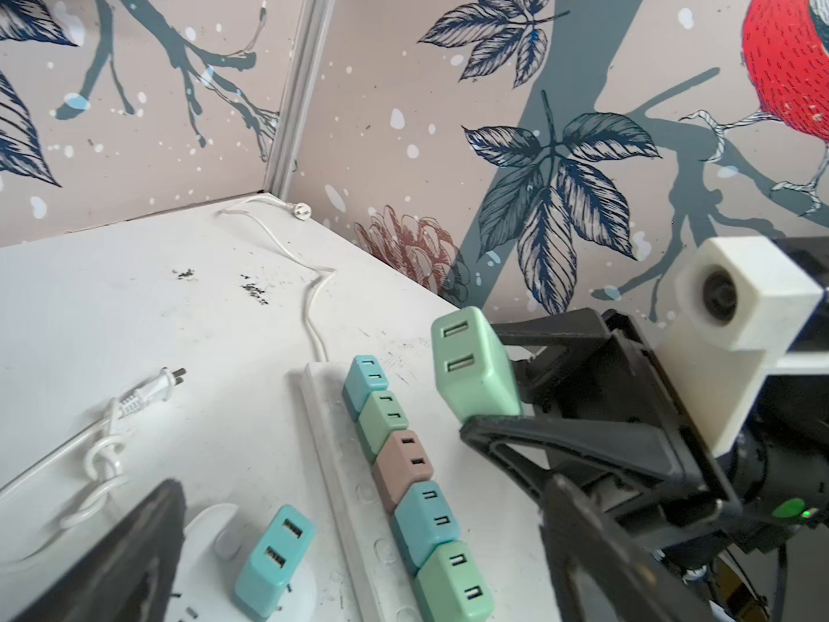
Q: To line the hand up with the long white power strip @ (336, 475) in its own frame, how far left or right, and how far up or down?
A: 0.7 inches left and 8.2 inches down
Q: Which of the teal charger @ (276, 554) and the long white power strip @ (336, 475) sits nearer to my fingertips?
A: The teal charger
